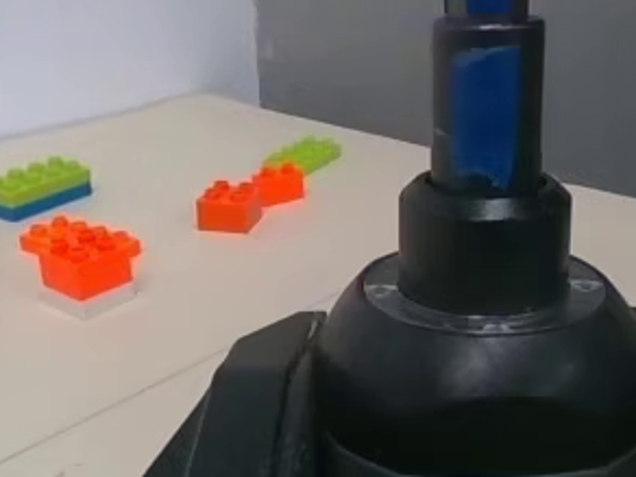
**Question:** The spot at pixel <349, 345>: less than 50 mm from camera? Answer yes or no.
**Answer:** no

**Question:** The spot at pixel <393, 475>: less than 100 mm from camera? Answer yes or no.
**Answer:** yes

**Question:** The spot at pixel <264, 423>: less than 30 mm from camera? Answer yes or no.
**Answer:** no

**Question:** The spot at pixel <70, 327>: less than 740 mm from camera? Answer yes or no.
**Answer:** yes

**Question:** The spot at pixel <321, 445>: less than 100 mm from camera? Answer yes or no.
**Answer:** yes

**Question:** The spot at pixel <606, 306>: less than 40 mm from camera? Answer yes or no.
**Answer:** no

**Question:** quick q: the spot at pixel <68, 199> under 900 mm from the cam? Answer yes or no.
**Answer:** yes

